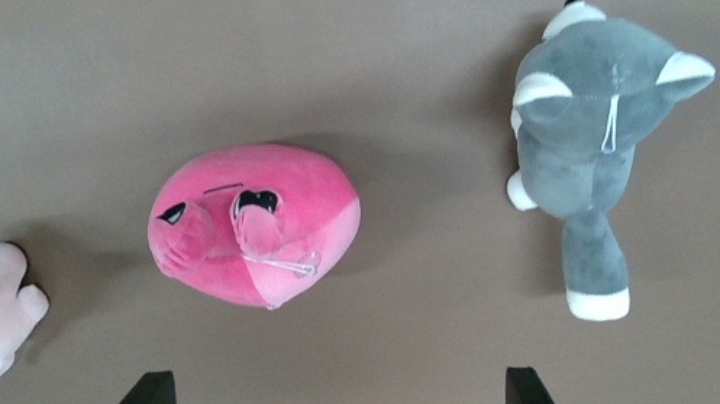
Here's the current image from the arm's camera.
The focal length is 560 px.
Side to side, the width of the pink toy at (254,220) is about 6.6 inches.
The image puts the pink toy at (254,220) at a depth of 15.6 inches.
